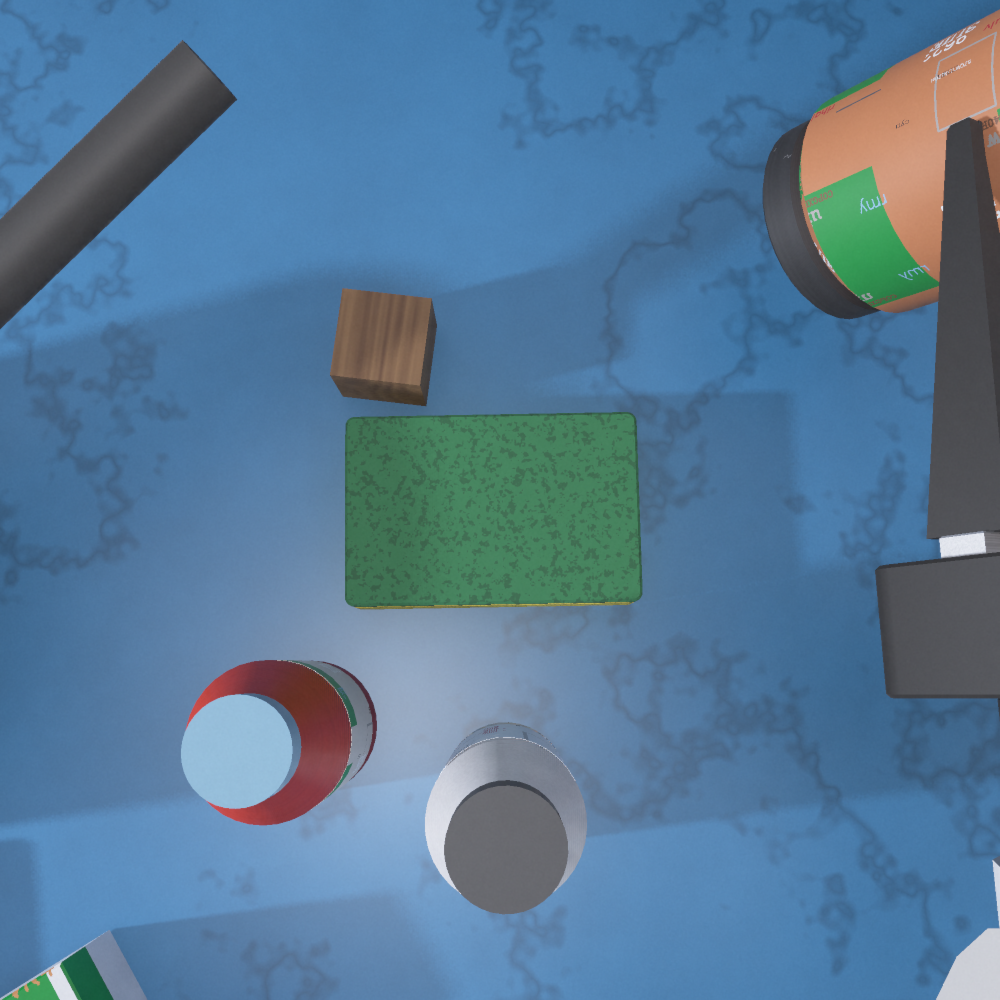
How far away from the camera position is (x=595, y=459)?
0.403 metres

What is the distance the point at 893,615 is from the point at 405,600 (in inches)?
7.03

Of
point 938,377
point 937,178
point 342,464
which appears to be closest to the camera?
point 938,377

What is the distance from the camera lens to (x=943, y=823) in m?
0.409

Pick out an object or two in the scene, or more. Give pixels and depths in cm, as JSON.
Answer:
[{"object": "bottle", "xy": [505, 819], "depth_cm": 26.9}, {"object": "block", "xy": [384, 347], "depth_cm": 40.3}]

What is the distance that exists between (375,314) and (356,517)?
0.074m

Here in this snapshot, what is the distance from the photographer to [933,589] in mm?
266

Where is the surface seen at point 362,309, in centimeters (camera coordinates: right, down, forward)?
(-5.0, -6.9, 40.5)

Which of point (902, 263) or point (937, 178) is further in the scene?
point (902, 263)

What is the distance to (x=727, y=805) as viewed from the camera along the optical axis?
411 millimetres

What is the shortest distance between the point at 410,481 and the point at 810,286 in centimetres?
15.3

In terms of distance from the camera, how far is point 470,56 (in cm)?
45.4

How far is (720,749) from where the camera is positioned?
0.413m

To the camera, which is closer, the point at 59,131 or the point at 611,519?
the point at 611,519

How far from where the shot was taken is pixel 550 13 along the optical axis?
17.98 inches

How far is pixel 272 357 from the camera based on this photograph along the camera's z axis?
436 mm

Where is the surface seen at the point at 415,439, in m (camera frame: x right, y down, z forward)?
(-0.031, -0.022, 0.405)

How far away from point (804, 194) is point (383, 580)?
191mm
